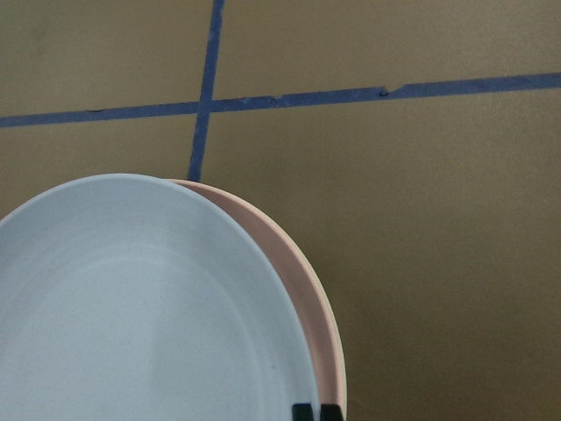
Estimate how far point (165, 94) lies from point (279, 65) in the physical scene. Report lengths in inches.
3.6
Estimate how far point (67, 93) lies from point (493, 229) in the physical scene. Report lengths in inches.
13.1
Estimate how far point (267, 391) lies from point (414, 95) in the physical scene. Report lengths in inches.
7.5
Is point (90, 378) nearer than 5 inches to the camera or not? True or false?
false
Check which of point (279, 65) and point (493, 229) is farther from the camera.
point (279, 65)
